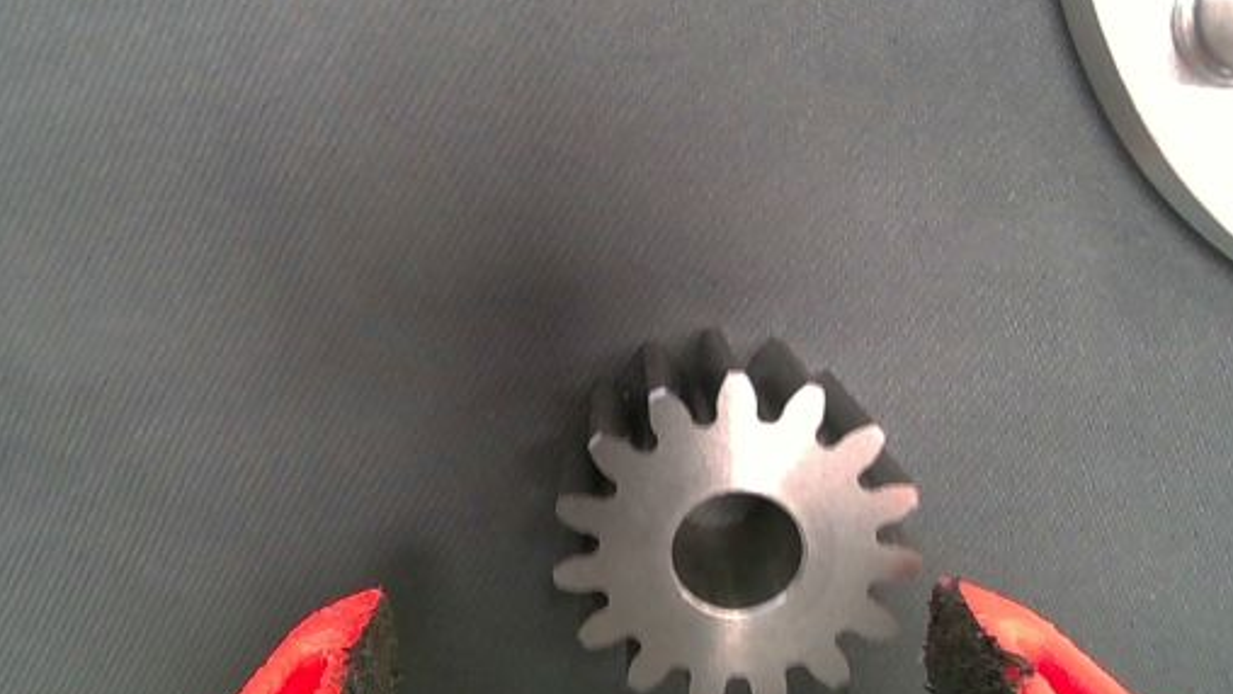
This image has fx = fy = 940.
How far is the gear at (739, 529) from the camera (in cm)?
10.9
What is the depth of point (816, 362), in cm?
12.2
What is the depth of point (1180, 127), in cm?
10.5
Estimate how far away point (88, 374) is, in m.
0.13
